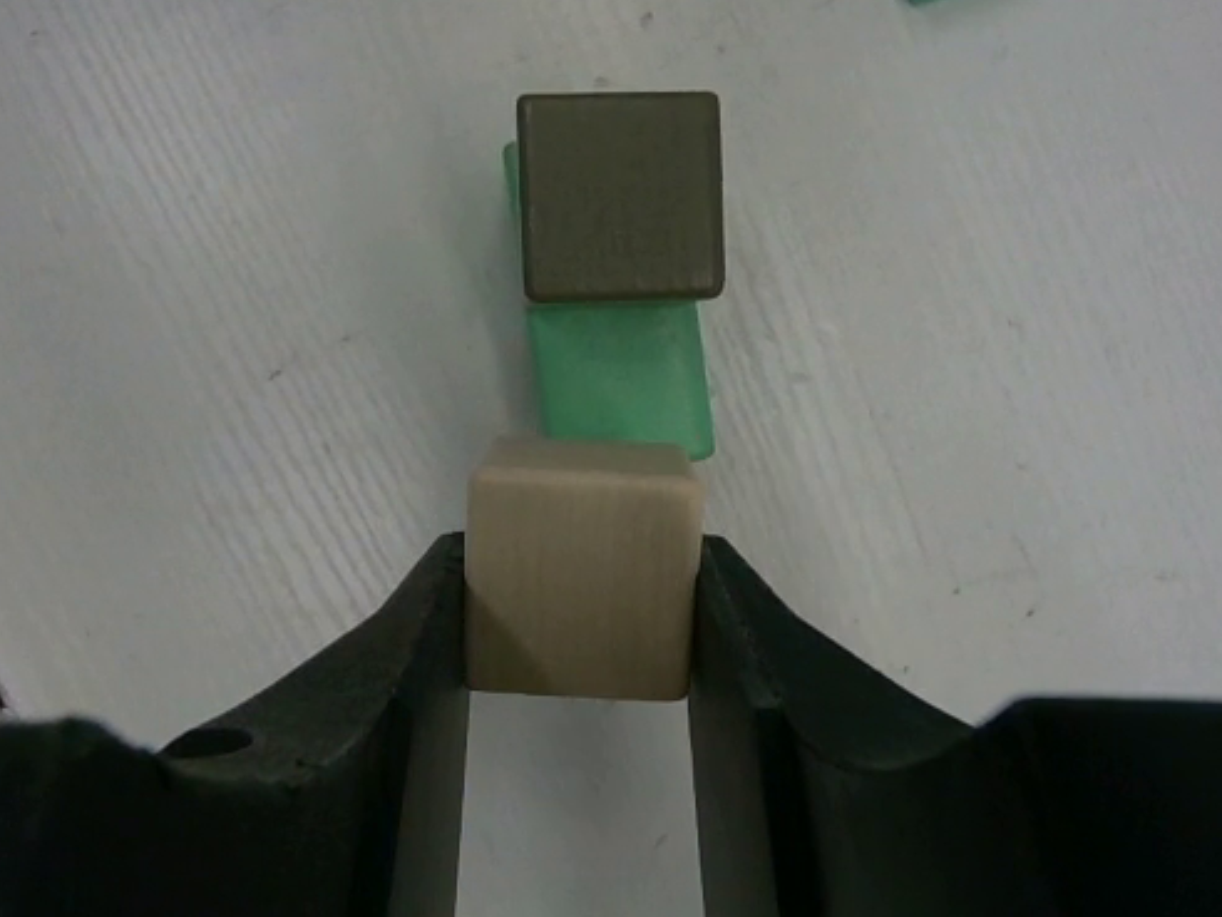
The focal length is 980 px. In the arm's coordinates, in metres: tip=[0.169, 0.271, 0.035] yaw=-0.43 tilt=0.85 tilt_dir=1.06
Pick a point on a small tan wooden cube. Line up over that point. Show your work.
Small tan wooden cube: at (584, 530)
Going straight down, the gripper lands at: (587, 533)
Error right in the image ≈ -0.003 m
Error up in the image ≈ 0.004 m
Image right, in the arm's axes = (cos(yaw), sin(yaw)) = (cos(-0.43), sin(-0.43)) = (0.909, -0.417)
Image up, in the arm's axes = (-sin(yaw), cos(yaw)) = (0.417, 0.909)
Move = error right × image right + error up × image up = -0.003 × (0.909, -0.417) + 0.004 × (0.417, 0.909) = (-0.001, 0.005) m
New position = tip + move = (0.169, 0.271) + (-0.001, 0.005) = (0.168, 0.276) m
Length of the move = √((-0.001)² + 0.005²) = 0.005 m
Lined up to begin with (within 0.02 m)? 0.005 < 0.02, so yes
